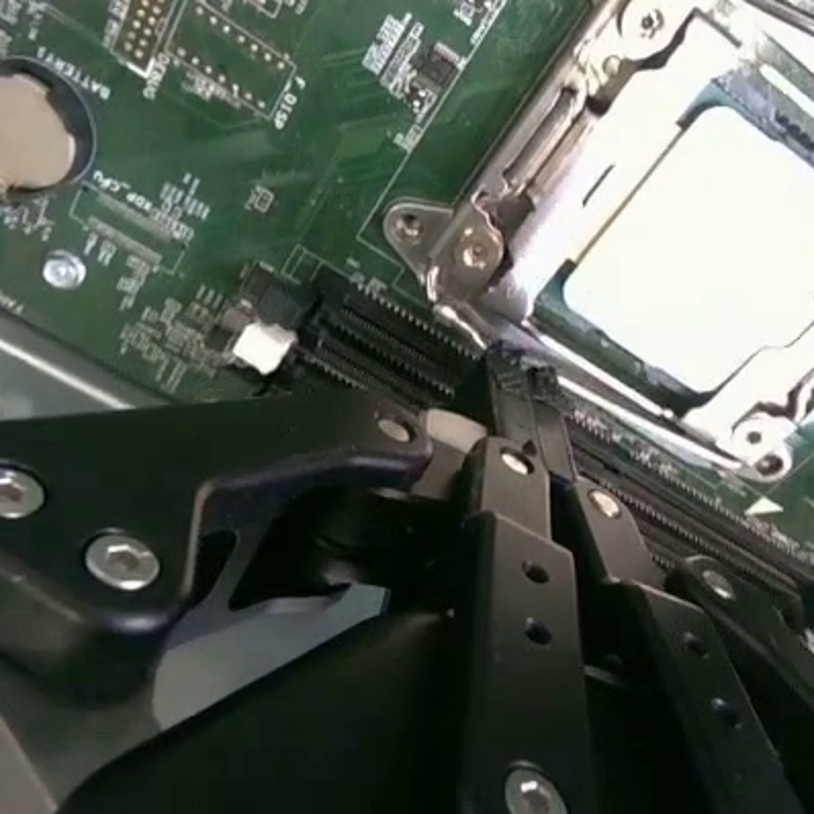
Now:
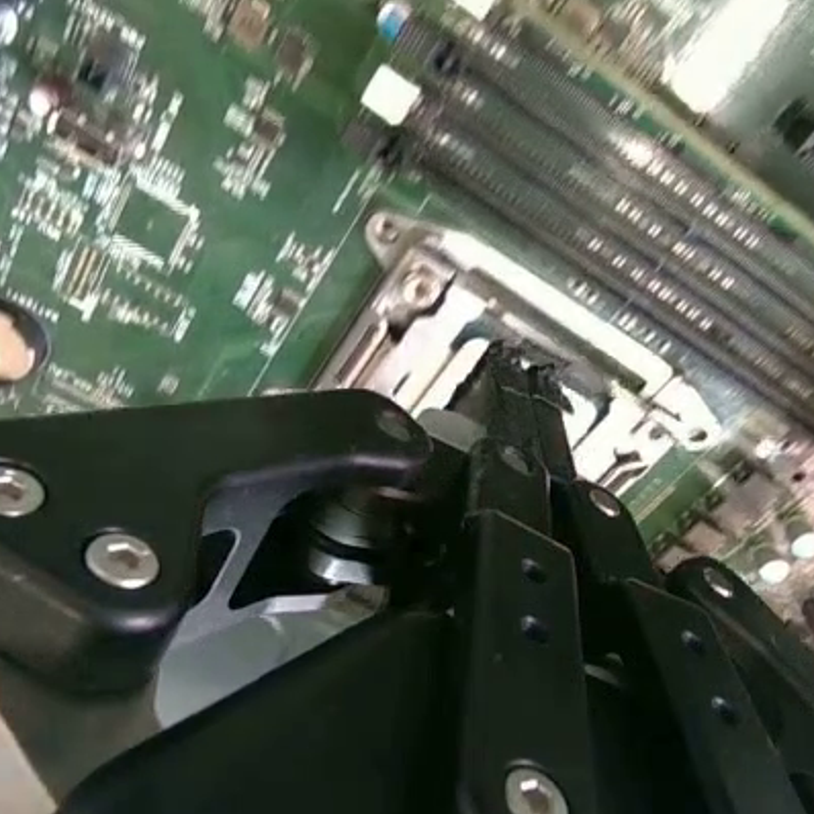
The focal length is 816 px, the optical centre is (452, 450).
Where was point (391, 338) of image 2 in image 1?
[591, 111]
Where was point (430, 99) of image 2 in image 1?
out of view
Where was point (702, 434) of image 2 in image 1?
out of view
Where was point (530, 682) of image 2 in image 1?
on the gripper
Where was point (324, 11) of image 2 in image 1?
out of view
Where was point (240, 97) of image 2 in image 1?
out of view
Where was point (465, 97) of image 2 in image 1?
out of view
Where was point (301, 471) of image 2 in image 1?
on the gripper
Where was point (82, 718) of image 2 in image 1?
on the gripper
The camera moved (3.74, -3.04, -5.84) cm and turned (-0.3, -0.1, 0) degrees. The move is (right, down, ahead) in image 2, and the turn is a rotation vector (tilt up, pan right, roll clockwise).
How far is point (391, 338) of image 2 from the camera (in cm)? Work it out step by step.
In image 1: (591, 111)
Lens distortion: small
Without the rotation = (591, 111) rotated by (0.3, 0.1, 0) degrees = (593, 106)
Disparity in y = 106 - 338 = -232 px
Pixels from centre = 106 - 450 = -344 px
Depth = (focal length * move down - pixels from centre * move ahead) / disparity = (816 * (-3.04) - (-344) * (-5.84)) / (-232) = (-2480.64 - 2008.96) / (-232) = -4489.6 / (-232) = 19.4 cm
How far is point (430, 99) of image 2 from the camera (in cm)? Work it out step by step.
In image 1: out of view, so can't triangulate
Depth by eye: about 15.7 cm
